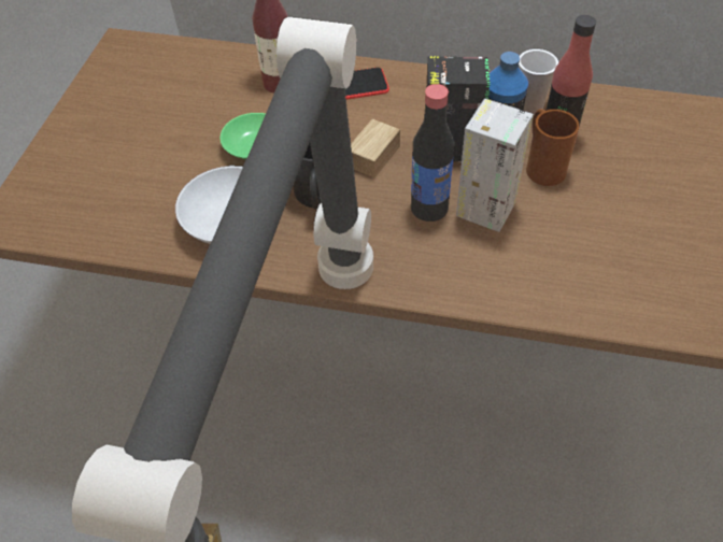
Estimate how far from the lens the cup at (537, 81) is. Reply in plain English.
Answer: Along the camera's viewing axis, the cup at (537, 81) is 4.0 ft out.
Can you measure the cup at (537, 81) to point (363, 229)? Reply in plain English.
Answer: In the real scene, the cup at (537, 81) and point (363, 229) are separated by 1.5 ft, point to point.
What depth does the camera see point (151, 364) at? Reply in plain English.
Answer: From where the picture was taken, point (151, 364) is about 5.7 ft away.
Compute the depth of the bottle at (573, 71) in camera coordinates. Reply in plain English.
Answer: From where the picture was taken, the bottle at (573, 71) is about 3.7 ft away.
